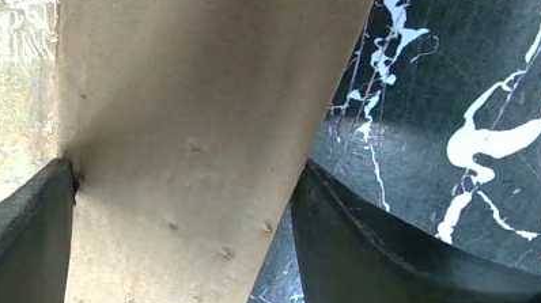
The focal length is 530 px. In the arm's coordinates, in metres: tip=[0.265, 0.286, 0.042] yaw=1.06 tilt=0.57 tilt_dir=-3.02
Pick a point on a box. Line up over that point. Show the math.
Box: at (163, 3)
Where the gripper would land: (188, 174)
Error right in the image ~ 0.002 m
Error up in the image ~ 0.052 m
Image right, in the arm's axes = (cos(yaw), sin(yaw)) = (cos(1.06), sin(1.06)) = (0.489, 0.872)
Image up, in the arm's axes = (-sin(yaw), cos(yaw)) = (-0.872, 0.489)
Move = error right * image right + error up * image up = 0.002 * (0.489, 0.872) + 0.052 * (-0.872, 0.489) = (-0.044, 0.027) m
Goal = tip + move = (0.265, 0.286) + (-0.044, 0.027) = (0.221, 0.313) m
Distance to move = sqrt((-0.044)**2 + 0.027**2) = 0.052 m
Lined up already (within 0.02 m)? 0.052 >= 0.02, so no
